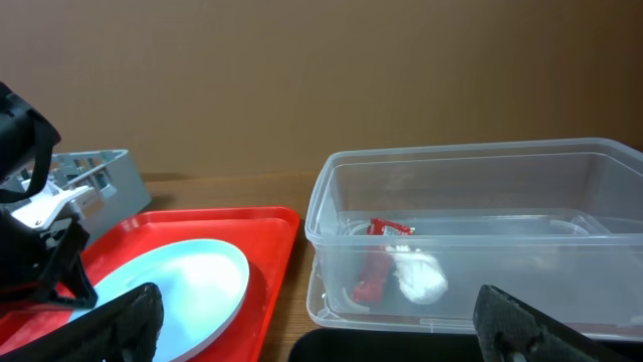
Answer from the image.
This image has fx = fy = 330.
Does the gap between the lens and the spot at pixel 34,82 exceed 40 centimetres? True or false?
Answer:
true
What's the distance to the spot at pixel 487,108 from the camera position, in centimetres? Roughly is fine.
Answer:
54 centimetres
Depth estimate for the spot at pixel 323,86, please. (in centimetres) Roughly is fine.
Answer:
56 centimetres
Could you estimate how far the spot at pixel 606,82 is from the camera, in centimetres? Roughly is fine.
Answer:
50 centimetres
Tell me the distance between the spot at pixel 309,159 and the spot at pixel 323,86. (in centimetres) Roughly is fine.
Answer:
14 centimetres
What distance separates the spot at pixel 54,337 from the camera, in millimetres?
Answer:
62 millimetres
